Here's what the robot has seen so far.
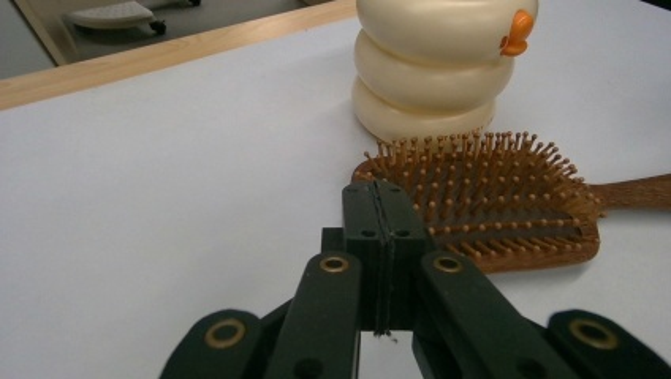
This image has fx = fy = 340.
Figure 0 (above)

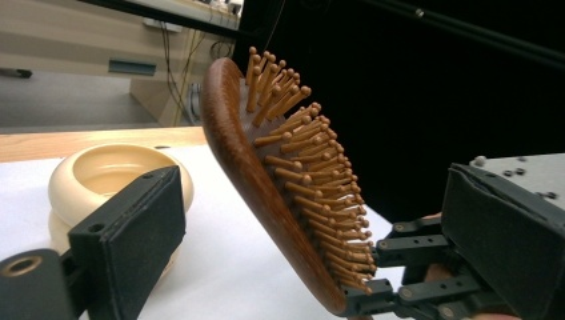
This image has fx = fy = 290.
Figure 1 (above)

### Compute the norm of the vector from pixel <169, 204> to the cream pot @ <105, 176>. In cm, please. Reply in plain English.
The distance is about 19 centimetres.

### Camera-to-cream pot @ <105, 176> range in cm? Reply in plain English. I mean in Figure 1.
The camera is 24 centimetres from the cream pot @ <105, 176>.

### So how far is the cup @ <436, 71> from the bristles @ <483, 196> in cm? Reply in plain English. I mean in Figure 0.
Approximately 7 centimetres.

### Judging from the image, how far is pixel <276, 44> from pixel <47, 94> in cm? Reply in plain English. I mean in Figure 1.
About 130 centimetres, straight-line.

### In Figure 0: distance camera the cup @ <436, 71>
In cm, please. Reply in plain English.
Roughly 19 centimetres.

